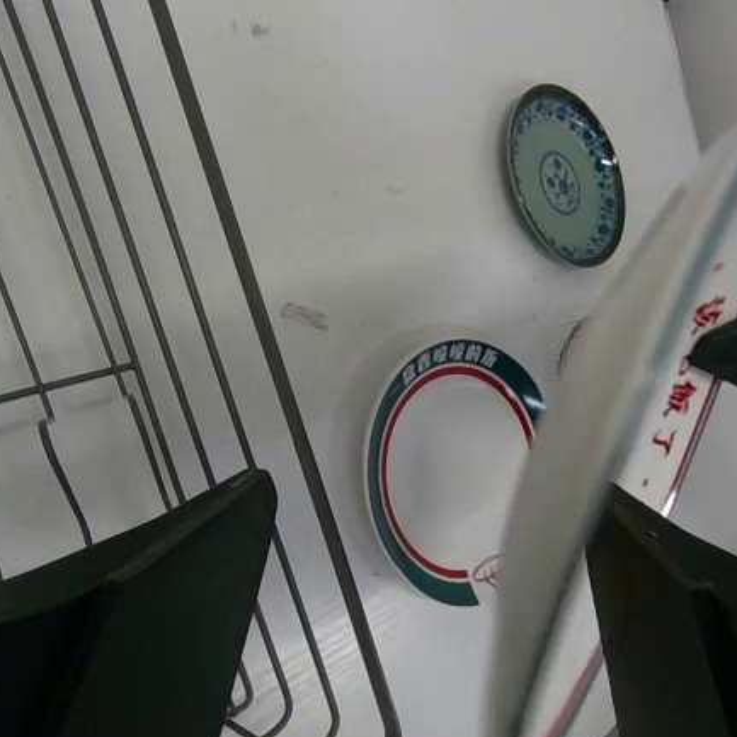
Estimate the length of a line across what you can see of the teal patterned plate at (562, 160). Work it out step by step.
Real size ≈ 15.0 cm
Opposite edges: (544, 86), (586, 267)
Apparent size = √((586 - 544)² + (267 - 86)²) = 186 px
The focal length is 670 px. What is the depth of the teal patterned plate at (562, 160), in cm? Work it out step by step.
Distance from the camera = focal length · real size / apparent size = 670 · 15.0 / 186 = 54.0 cm
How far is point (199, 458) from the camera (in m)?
0.34
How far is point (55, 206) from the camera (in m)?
0.30
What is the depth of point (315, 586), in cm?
37.9
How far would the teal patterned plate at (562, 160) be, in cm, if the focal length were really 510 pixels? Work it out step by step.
Distance from the camera = focal length · real size / apparent size = 510 · 15.0 / 186 = 41.1 cm
